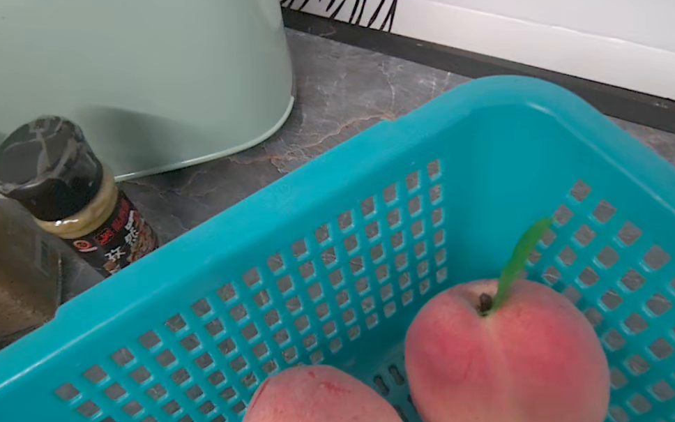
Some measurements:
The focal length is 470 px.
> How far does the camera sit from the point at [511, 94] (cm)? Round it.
19cm
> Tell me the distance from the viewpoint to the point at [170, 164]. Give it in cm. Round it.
29cm
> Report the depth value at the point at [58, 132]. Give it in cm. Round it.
20cm
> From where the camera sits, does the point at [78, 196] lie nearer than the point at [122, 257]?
yes
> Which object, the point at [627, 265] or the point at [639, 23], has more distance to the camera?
the point at [639, 23]
